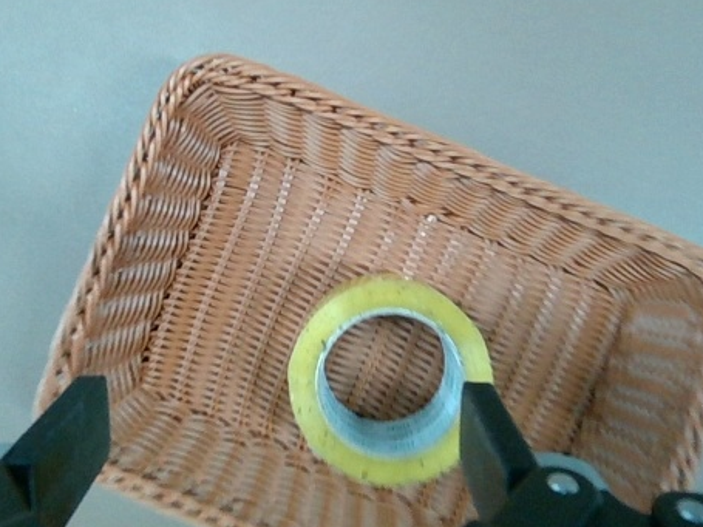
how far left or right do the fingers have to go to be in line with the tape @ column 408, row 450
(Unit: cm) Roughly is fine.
6 cm to the right

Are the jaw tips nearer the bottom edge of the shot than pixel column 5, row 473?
no

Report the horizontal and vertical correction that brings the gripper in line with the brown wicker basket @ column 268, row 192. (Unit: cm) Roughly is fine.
3 cm to the left, then 4 cm up

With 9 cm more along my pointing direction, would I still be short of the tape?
yes

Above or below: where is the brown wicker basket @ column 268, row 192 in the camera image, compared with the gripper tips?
above

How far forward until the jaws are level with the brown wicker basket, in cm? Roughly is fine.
approx. 23 cm

